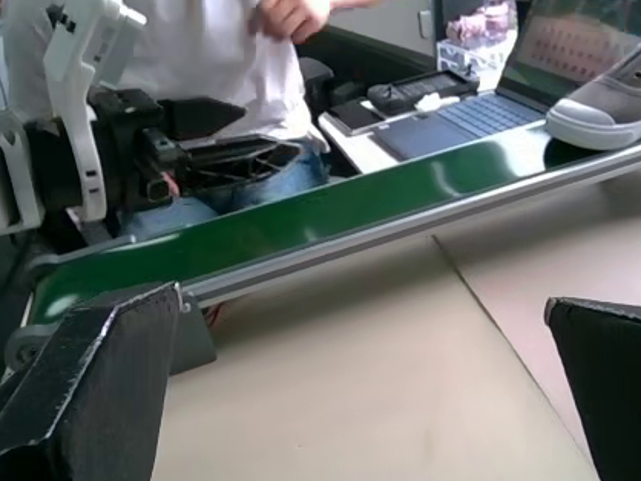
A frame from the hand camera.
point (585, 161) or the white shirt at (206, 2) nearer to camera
It's point (585, 161).
